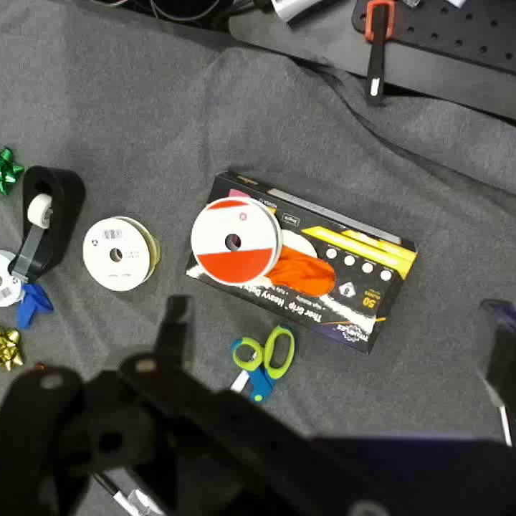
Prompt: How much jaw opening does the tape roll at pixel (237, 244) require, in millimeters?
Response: About 106 millimeters

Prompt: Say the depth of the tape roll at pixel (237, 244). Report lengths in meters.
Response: About 0.605 meters

